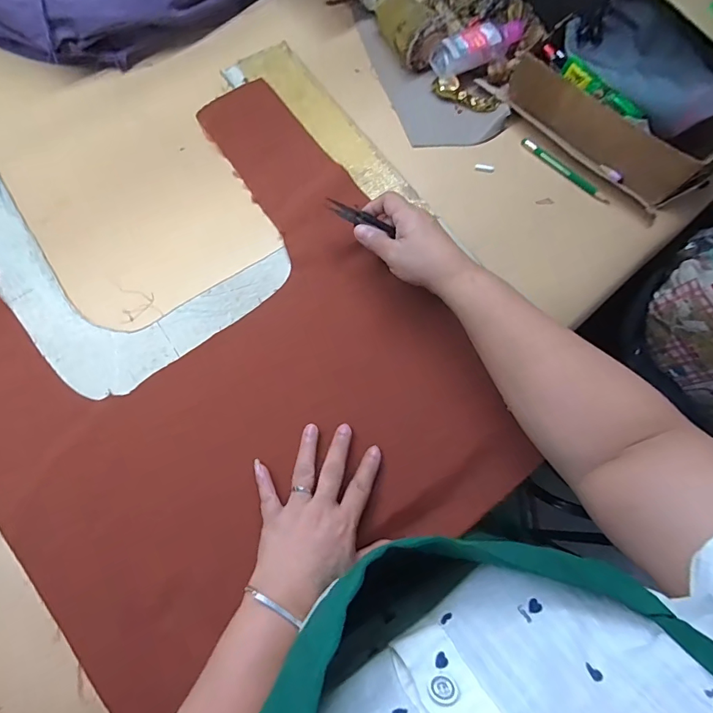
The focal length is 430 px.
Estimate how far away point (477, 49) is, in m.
0.50
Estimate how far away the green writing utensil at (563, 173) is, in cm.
49.2
